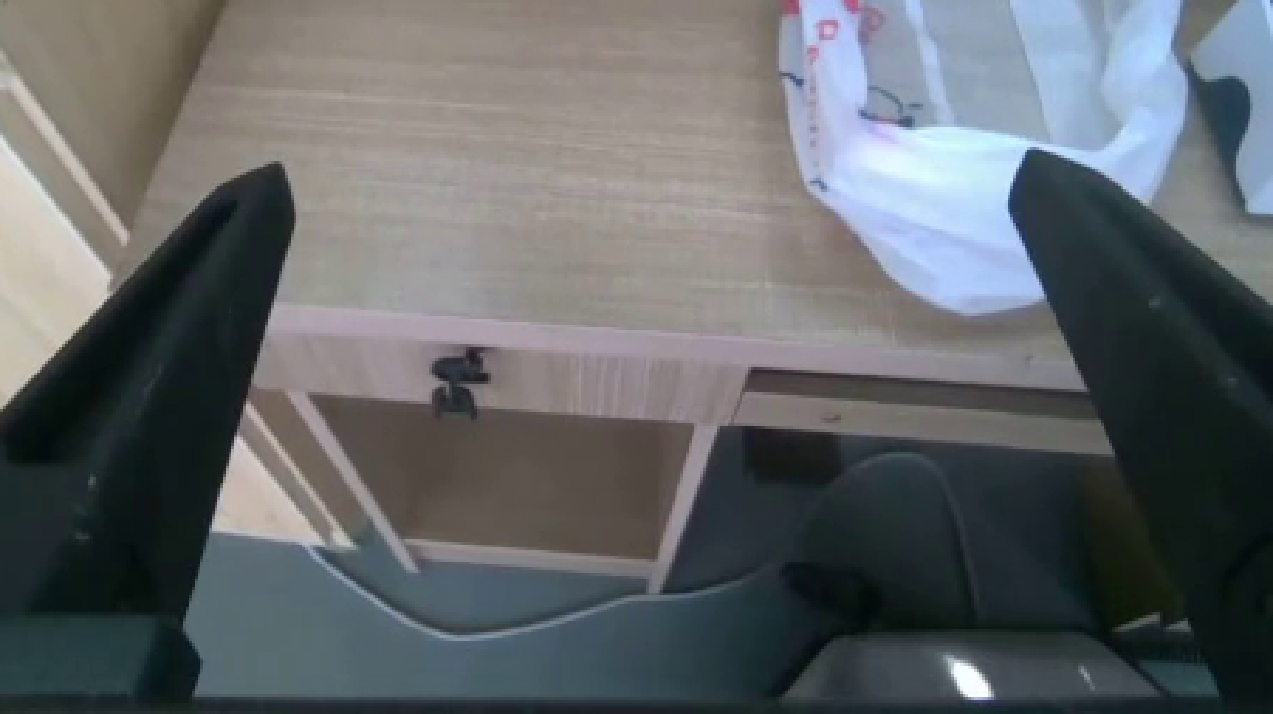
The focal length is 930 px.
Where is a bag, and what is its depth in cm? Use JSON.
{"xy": [986, 15], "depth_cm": 53.6}
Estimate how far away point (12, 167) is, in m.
0.423
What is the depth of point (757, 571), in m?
1.042
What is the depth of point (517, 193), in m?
0.467
